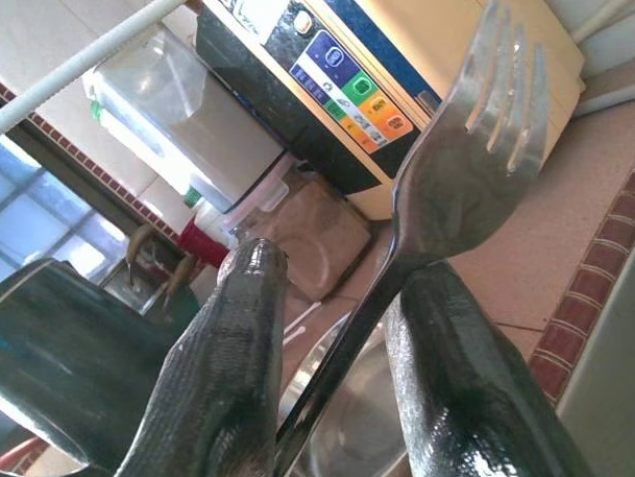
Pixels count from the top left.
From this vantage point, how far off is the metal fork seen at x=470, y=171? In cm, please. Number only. 9.3
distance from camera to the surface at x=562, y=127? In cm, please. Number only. 30.9
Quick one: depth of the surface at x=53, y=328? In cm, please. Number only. 41.2
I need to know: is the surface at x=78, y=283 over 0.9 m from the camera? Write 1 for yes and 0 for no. 0
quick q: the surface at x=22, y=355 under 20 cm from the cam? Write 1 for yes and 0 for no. 0
